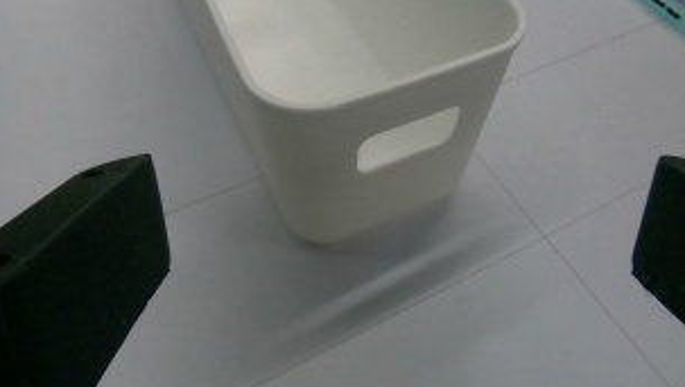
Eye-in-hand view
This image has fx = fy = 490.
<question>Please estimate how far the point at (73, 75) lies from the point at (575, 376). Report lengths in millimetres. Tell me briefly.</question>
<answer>Just about 301 mm.</answer>
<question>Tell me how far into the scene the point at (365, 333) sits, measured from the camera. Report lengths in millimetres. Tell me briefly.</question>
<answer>Approximately 199 mm.</answer>
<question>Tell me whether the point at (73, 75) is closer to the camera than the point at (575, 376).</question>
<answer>no</answer>
